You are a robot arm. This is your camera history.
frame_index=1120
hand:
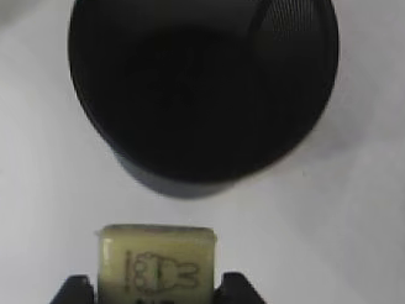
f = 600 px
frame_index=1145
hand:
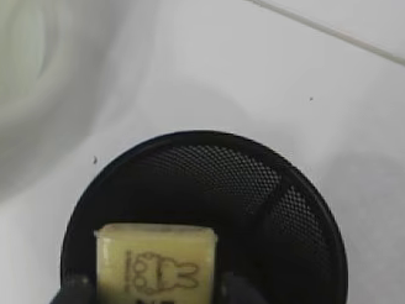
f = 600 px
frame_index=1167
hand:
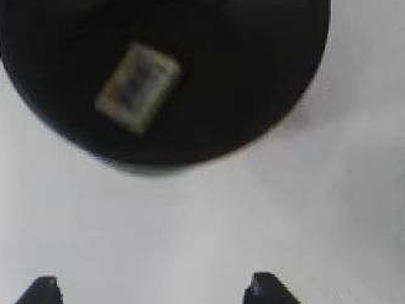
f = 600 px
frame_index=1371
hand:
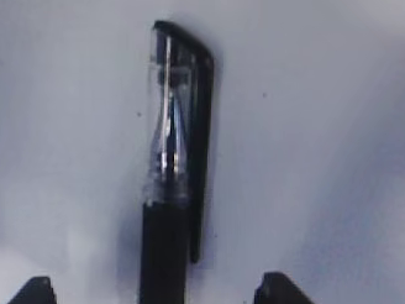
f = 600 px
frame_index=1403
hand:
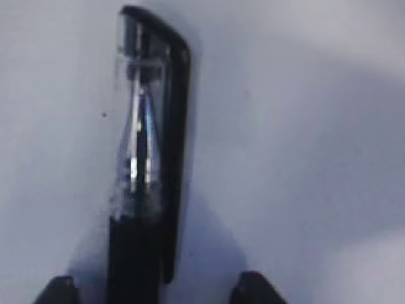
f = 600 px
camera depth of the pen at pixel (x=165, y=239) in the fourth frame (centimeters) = 12.8
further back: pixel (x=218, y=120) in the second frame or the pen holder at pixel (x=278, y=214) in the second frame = pixel (x=218, y=120) in the second frame
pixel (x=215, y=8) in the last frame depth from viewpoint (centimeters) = 11.1
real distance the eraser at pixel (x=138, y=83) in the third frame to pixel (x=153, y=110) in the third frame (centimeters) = 1.2
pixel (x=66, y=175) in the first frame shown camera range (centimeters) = 27.9
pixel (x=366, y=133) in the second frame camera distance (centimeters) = 30.1
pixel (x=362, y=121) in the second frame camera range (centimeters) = 30.3
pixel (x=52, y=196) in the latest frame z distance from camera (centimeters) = 11.7
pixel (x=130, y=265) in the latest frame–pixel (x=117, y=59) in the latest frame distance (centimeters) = 3.8
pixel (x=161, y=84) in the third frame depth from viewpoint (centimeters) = 24.0
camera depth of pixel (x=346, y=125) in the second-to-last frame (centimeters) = 12.9
